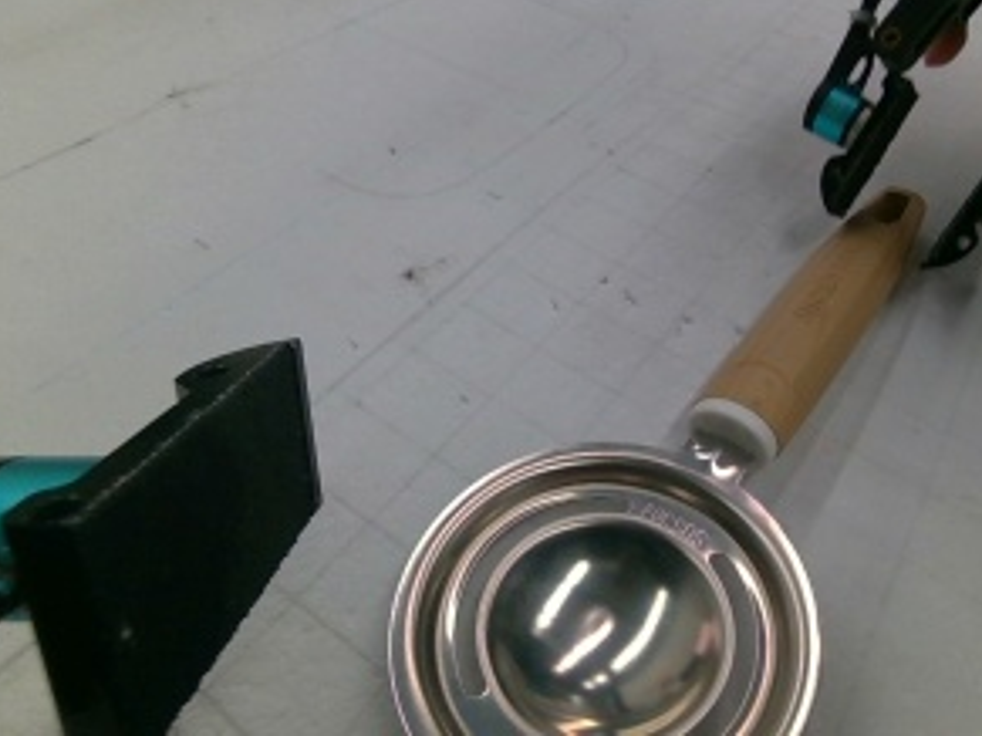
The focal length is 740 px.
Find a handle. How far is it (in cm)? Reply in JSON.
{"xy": [781, 366], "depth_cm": 16.2}
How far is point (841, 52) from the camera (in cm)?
20.5
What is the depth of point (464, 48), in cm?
28.3
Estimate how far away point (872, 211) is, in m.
0.215
